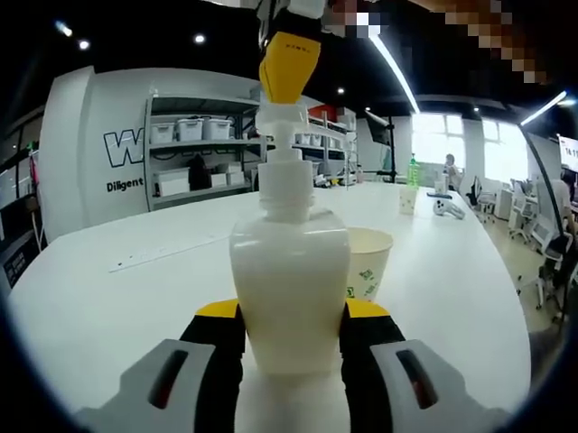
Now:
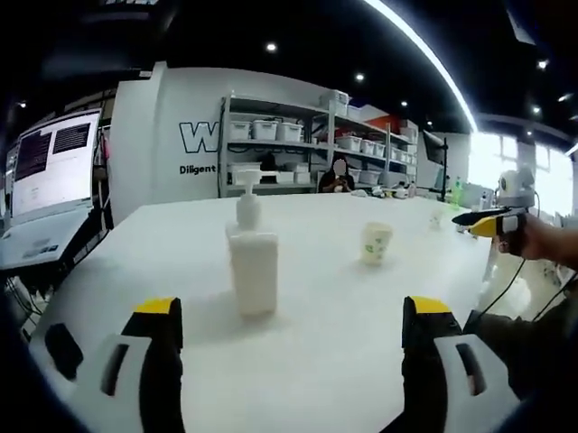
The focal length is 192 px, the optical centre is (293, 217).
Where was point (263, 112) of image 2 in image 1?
[189, 111]
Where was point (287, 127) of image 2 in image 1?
[214, 124]
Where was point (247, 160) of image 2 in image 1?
[174, 166]
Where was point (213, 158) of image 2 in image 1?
[139, 169]
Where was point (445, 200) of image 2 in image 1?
[395, 182]
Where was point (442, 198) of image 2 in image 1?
[392, 180]
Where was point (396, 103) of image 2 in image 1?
[333, 90]
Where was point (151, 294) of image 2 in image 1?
out of view
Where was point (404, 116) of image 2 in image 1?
[340, 104]
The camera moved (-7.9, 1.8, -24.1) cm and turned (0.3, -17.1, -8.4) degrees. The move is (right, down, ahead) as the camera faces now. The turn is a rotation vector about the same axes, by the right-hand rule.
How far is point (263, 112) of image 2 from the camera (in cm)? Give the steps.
Match in image 1: (189, 111)
Lens distortion: too large to triangulate
Estimated depth ≈ 272.0 cm
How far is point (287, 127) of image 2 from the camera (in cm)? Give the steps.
Match in image 1: (214, 124)
Lens distortion: too large to triangulate
Estimated depth ≈ 243.2 cm
